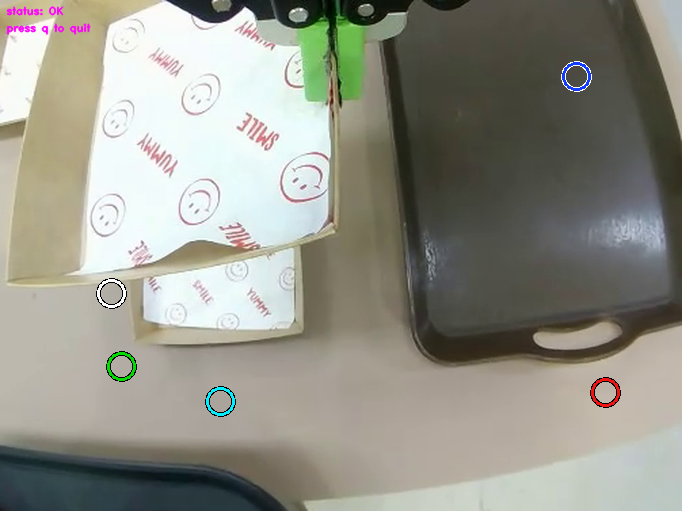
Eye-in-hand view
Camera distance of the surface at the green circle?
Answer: 37.0 centimeters
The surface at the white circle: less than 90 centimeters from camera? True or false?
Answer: true
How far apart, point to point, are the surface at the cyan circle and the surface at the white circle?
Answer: 12.6 centimeters
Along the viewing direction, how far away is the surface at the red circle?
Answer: 37.6 centimeters
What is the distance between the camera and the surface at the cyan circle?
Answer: 37.0 centimeters
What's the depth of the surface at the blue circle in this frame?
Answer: 40.8 centimeters
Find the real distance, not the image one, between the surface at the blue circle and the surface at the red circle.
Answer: 29.2 centimeters
